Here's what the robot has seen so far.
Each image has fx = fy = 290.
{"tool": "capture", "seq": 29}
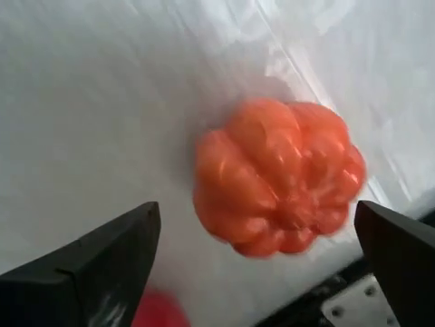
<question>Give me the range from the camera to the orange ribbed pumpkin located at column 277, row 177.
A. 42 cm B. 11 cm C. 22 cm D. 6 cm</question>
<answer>B</answer>
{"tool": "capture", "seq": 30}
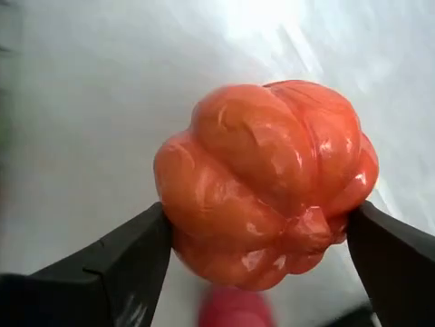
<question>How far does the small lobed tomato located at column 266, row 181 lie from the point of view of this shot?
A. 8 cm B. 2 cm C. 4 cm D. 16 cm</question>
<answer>A</answer>
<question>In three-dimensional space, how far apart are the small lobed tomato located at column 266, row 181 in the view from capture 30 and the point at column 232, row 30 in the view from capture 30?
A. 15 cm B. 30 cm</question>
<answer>A</answer>
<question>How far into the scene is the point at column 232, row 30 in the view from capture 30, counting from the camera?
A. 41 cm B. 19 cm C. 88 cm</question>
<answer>B</answer>
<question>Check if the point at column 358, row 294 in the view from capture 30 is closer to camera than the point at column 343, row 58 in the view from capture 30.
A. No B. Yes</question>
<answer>A</answer>
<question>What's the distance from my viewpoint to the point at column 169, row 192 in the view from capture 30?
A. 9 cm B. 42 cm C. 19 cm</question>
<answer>A</answer>
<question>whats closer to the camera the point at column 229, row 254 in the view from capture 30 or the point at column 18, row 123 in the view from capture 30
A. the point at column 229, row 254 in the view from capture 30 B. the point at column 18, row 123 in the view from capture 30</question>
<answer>A</answer>
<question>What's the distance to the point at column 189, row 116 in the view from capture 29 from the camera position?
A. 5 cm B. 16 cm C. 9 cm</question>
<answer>B</answer>
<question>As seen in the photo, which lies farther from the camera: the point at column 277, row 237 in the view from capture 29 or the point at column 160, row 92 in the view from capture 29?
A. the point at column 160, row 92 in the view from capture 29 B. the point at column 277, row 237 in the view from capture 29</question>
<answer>A</answer>
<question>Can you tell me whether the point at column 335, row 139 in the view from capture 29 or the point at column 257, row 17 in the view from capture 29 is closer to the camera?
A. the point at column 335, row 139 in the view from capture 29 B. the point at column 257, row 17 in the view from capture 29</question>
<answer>A</answer>
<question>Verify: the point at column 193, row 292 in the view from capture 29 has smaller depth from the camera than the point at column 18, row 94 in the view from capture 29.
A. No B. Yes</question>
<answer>A</answer>
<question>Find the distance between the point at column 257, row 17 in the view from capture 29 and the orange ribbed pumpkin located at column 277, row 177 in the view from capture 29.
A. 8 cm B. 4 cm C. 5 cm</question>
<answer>A</answer>
